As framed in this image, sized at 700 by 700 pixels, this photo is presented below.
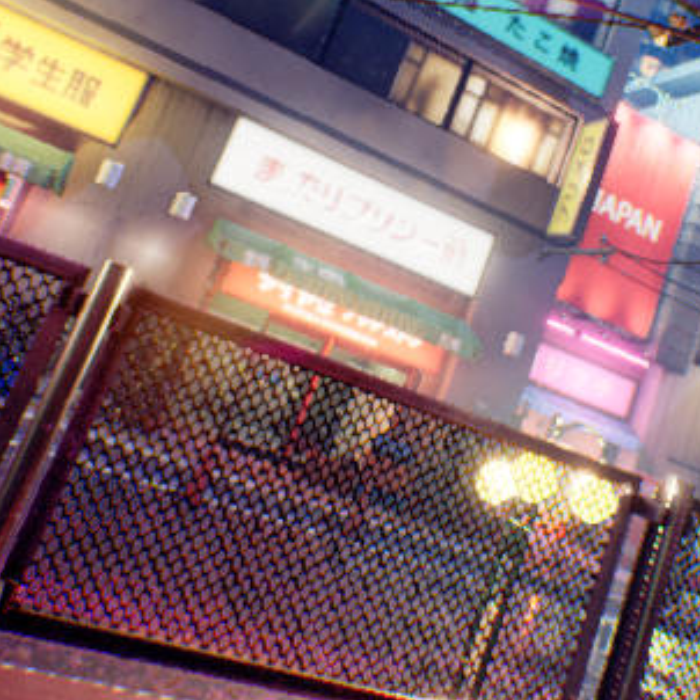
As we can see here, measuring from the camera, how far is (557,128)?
15.0 metres

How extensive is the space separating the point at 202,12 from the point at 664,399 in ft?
45.0

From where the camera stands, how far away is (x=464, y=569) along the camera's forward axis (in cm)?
1235

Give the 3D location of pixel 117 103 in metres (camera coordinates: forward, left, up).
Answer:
(11.93, 3.84, 4.12)

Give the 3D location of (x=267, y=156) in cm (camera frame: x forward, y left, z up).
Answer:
(1278, 145, 347)

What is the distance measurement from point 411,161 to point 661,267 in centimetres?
763

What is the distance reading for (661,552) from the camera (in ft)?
10.8

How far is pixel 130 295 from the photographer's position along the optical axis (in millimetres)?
2676

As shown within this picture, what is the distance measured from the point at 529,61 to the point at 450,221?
365 centimetres

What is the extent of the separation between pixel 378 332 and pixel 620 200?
23.6ft

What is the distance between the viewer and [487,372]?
14.5 m

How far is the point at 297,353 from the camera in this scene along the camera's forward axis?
114 inches

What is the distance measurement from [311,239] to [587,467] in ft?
35.3

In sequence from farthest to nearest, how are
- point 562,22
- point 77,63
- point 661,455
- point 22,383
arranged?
point 661,455
point 562,22
point 77,63
point 22,383

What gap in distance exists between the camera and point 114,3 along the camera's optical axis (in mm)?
11571

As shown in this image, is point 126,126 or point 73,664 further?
point 126,126

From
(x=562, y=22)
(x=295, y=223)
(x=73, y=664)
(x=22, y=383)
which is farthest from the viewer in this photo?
(x=562, y=22)

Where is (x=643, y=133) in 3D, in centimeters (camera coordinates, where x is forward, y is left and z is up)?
(1679, -707, 524)

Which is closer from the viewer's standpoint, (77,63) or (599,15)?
(77,63)

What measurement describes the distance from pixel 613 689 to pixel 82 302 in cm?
263

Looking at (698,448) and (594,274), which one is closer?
(594,274)

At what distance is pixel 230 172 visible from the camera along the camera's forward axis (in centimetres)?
1263

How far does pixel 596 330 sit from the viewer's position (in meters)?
17.9
